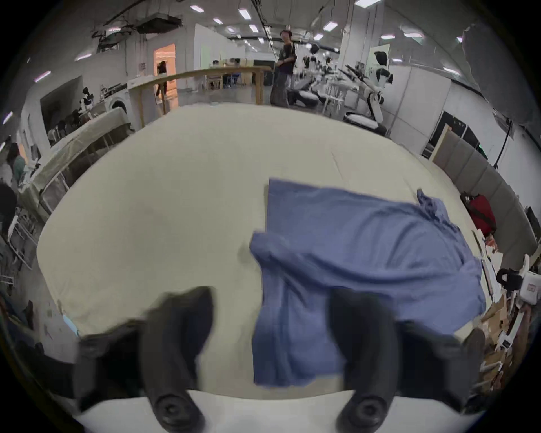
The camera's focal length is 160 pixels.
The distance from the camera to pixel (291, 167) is 37.0 cm.
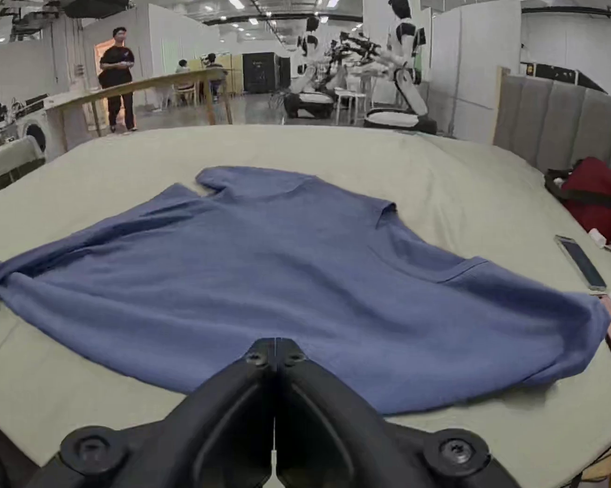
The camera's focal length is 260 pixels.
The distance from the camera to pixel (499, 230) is 38.0 cm.
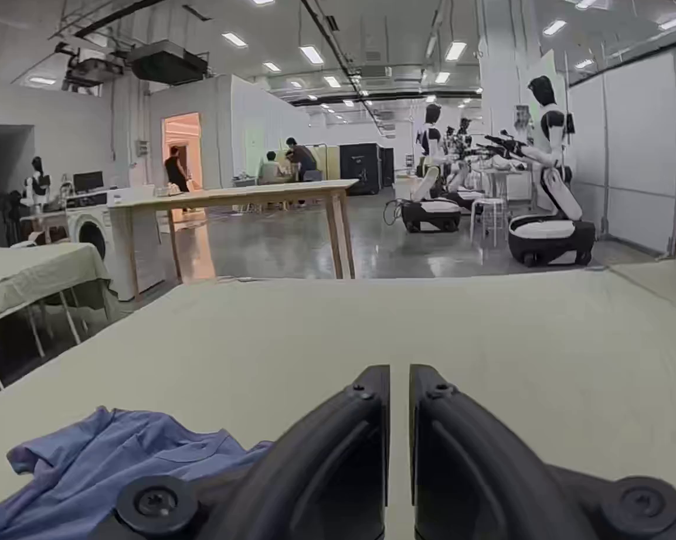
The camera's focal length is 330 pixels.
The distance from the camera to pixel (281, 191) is 187.2 cm.
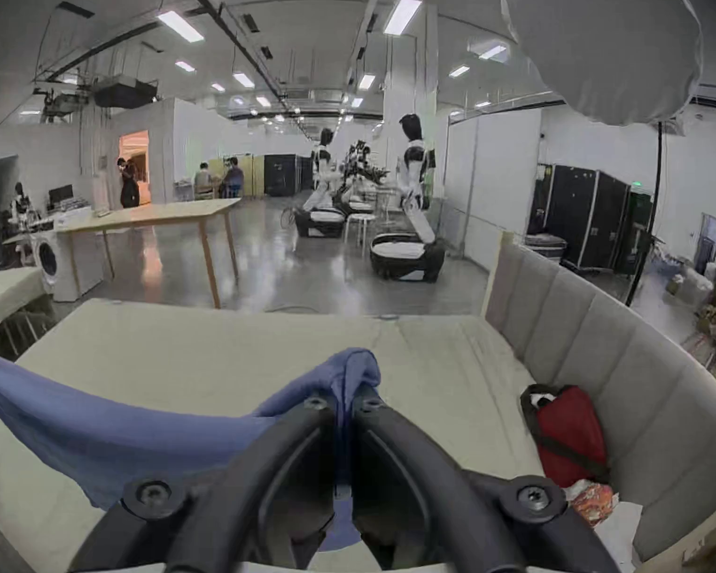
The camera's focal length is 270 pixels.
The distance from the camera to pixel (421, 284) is 250.4 cm.
